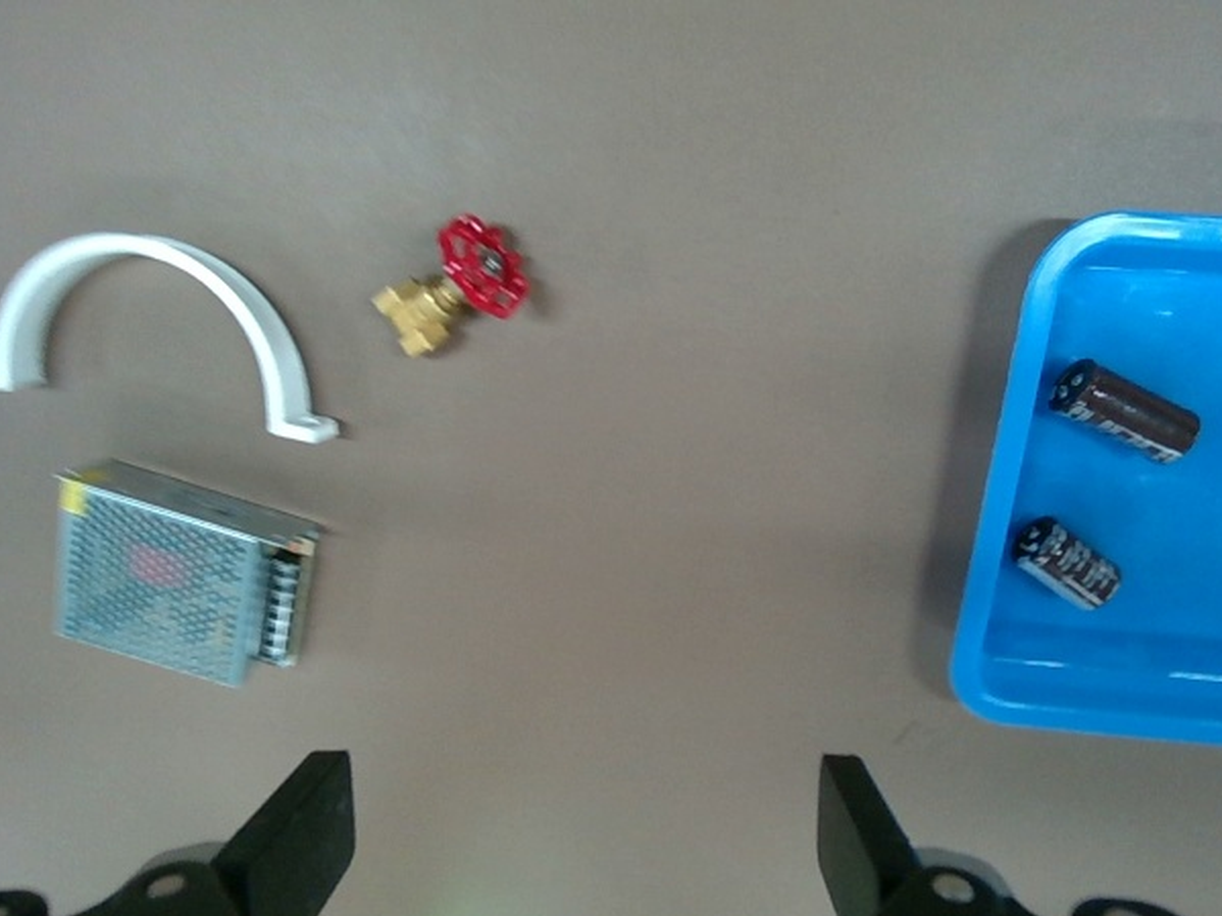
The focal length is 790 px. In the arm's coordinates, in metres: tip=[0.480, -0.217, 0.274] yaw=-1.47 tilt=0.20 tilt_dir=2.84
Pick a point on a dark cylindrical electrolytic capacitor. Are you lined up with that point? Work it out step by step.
Dark cylindrical electrolytic capacitor: at (1092, 396)
Going straight down, the gripper lands at: (654, 475)
Gap right in the picture ≈ 0.212 m
Gap up in the picture ≈ 0.045 m
Picture right, in the arm's axes = (cos(yaw), sin(yaw)) = (cos(-1.47), sin(-1.47)) = (0.101, -0.995)
Picture up, in the arm's axes = (-sin(yaw), cos(yaw)) = (0.995, 0.101)
Move = gap right × picture right + gap up × picture up = 0.212 × (0.101, -0.995) + 0.045 × (0.995, 0.101) = (0.066, -0.206) m
Target = tip + move = (0.480, -0.217) + (0.066, -0.206) = (0.546, -0.423) m
Length of the move = √(0.066² + (-0.206)²) = 0.216 m
Lined up (within 0.02 m)? 0.216 ≥ 0.02, so no
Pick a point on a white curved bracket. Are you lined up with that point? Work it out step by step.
White curved bracket: at (37, 290)
Going straight down, the gripper lands at: (654, 475)
Gap right in the picture ≈ -0.319 m
Gap up in the picture ≈ 0.106 m
Picture right, in the arm's axes = (cos(yaw), sin(yaw)) = (cos(-1.47), sin(-1.47)) = (0.101, -0.995)
Picture up, in the arm's axes = (-sin(yaw), cos(yaw)) = (0.995, 0.101)
Move = gap right × picture right + gap up × picture up = -0.319 × (0.101, -0.995) + 0.106 × (0.995, 0.101) = (0.073, 0.328) m
Target = tip + move = (0.480, -0.217) + (0.073, 0.328) = (0.553, 0.111) m
Length of the move = √(0.073² + 0.328²) = 0.336 m
Lined up (within 0.02 m)? 0.336 ≥ 0.02, so no
